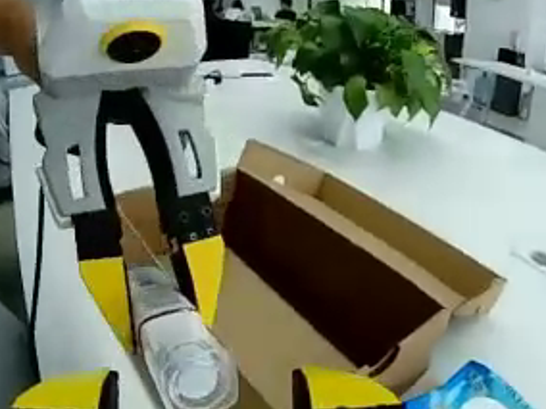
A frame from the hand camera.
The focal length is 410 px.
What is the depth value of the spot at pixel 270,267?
43.6cm.
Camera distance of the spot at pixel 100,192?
17.1cm.
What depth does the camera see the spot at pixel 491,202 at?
63.3cm.
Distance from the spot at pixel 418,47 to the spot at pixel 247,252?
52.7cm.
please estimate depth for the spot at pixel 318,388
9.6cm.
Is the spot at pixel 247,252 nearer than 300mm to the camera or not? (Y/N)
N.
